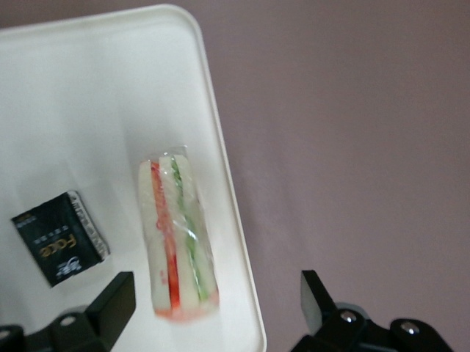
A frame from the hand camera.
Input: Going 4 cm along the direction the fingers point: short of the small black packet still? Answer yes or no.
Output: yes
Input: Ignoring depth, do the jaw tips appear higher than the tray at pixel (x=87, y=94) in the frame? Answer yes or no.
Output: no
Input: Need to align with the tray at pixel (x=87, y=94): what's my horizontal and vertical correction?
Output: left: 14.1 cm, up: 11.8 cm
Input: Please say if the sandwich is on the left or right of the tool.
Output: left
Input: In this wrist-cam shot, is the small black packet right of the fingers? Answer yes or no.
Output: no
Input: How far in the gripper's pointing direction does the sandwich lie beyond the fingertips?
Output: 5.5 cm
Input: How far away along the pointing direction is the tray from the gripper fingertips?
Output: 14.0 cm
